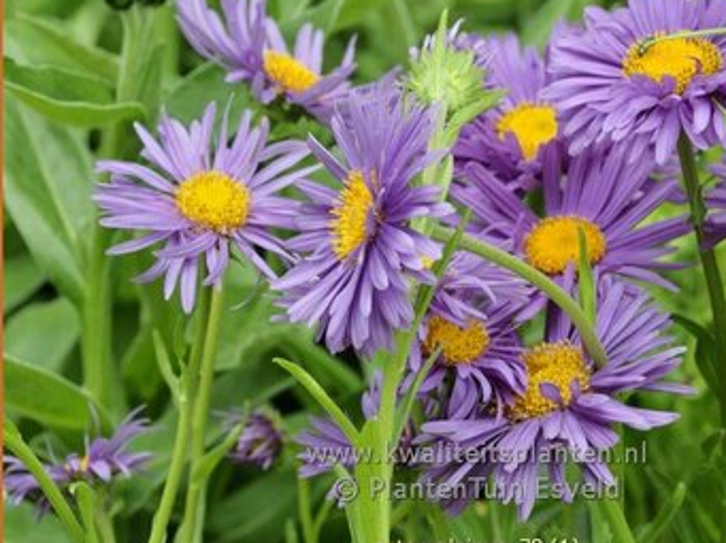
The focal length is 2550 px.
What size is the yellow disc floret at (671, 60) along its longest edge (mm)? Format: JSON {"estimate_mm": 16}
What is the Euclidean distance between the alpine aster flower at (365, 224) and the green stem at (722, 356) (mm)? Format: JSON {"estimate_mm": 77}
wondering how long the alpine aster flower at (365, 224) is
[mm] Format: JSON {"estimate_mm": 39}
